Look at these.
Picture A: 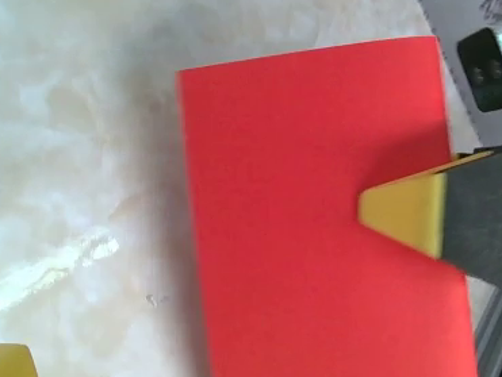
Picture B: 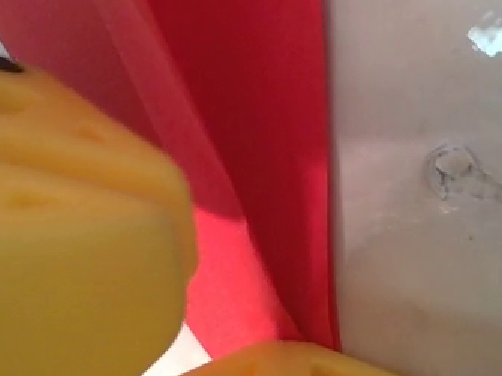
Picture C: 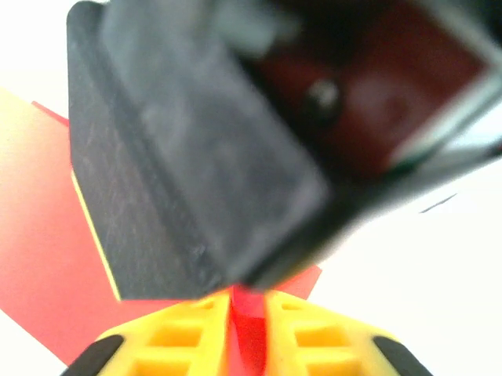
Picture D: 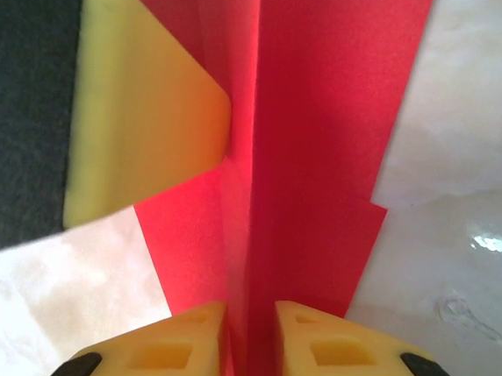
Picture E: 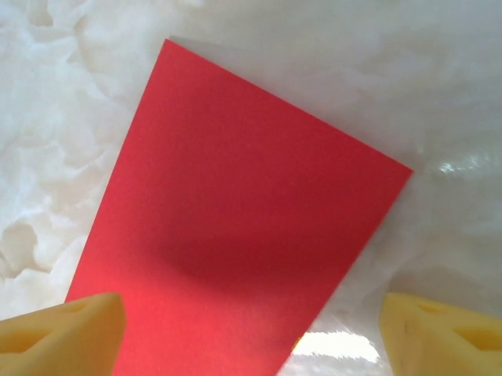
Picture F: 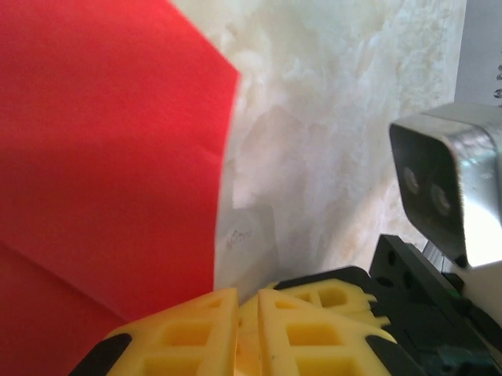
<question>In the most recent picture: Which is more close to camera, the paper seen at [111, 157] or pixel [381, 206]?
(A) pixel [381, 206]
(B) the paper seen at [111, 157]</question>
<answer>(B) the paper seen at [111, 157]</answer>
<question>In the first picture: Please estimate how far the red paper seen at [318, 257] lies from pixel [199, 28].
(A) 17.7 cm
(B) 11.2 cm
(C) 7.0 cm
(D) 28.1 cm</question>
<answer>(A) 17.7 cm</answer>
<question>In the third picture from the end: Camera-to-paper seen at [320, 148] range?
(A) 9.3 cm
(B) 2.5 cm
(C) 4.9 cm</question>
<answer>(A) 9.3 cm</answer>
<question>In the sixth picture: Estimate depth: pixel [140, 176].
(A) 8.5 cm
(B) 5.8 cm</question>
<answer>(A) 8.5 cm</answer>
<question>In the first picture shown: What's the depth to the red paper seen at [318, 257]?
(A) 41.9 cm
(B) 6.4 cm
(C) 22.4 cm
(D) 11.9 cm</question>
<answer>(C) 22.4 cm</answer>
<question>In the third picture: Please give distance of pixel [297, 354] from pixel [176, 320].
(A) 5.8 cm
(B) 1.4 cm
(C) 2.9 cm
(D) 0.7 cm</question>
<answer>(C) 2.9 cm</answer>
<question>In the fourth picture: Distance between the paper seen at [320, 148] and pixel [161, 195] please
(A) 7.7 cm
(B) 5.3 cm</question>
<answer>(B) 5.3 cm</answer>
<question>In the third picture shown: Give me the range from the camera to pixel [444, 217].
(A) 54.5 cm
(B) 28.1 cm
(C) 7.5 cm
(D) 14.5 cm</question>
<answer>(D) 14.5 cm</answer>
